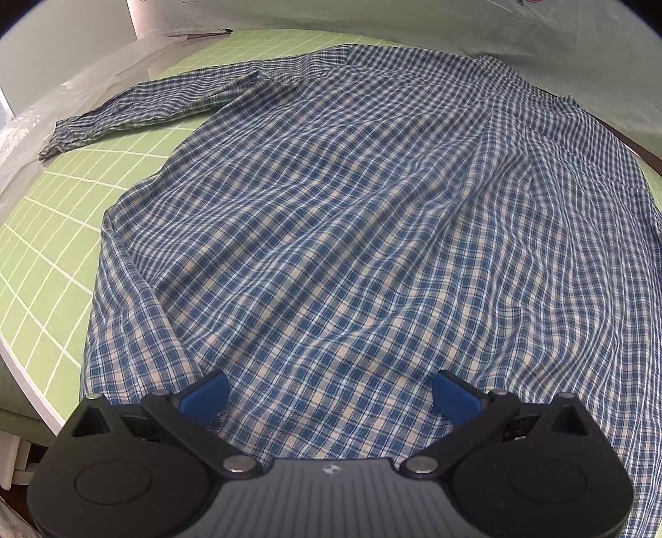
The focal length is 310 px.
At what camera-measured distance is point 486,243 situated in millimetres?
180

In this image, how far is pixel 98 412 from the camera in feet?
0.23

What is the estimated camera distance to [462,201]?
0.20m

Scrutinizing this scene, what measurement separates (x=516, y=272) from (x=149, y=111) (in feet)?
1.36

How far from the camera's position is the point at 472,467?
5.4 cm

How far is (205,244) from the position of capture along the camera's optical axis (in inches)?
7.18

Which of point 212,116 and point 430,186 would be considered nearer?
point 430,186

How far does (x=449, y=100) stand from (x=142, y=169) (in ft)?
1.09

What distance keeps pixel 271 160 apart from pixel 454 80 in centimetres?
28.9

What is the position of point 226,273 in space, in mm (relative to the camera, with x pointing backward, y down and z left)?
(-181, -13, 63)

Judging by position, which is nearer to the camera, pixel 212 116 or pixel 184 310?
pixel 184 310

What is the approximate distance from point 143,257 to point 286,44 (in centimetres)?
46.4

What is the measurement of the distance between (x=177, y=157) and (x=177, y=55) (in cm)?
46.1

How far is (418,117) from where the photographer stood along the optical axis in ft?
0.81

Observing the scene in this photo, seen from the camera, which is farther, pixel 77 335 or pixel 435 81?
pixel 435 81

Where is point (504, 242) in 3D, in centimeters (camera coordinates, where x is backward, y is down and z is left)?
(-18.2, -3.5, -11.9)

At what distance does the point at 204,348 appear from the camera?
15.1 cm

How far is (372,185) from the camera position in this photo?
0.21 meters

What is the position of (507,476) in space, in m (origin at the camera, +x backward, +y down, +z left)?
(-0.048, 0.038, -0.037)

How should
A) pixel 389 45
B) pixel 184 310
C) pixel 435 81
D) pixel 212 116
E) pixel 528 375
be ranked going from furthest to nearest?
pixel 389 45 → pixel 435 81 → pixel 212 116 → pixel 184 310 → pixel 528 375

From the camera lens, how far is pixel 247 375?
0.489 feet

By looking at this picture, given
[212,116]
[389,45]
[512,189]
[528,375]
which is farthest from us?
[389,45]

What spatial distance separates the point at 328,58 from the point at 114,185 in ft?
1.05
